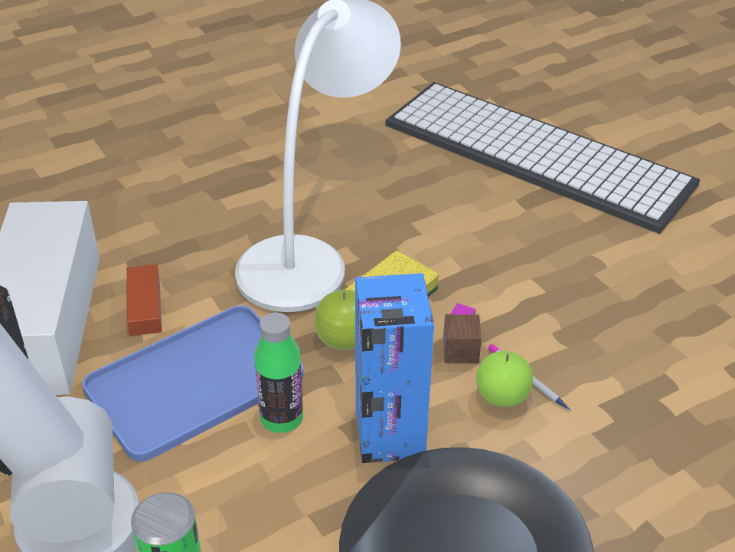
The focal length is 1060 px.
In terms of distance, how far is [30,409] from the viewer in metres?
0.877

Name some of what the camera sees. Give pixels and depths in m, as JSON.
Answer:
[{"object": "box", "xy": [50, 281], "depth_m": 1.170}, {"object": "block", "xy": [143, 300], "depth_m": 1.250}]

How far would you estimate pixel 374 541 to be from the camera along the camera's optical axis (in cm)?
101.7

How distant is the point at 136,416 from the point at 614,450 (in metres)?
0.509

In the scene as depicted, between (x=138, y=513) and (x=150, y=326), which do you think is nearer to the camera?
(x=138, y=513)

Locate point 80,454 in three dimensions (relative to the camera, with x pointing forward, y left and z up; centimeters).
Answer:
(93.3, 25.2, -15.6)

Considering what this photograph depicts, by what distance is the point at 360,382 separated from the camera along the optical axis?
3.438ft

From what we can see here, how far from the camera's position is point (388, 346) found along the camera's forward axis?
989mm

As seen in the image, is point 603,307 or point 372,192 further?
point 372,192

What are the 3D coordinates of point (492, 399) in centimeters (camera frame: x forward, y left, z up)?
(113.4, -13.4, -13.1)

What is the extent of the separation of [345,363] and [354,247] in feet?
0.674

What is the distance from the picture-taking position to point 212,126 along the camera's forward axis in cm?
156.8

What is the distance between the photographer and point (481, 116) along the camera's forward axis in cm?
156.4

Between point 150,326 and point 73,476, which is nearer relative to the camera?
point 73,476

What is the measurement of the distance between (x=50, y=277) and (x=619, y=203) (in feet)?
2.399

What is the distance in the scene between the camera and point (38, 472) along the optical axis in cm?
91.2

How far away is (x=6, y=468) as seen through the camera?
107.6 cm

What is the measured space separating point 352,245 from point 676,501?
0.517 m
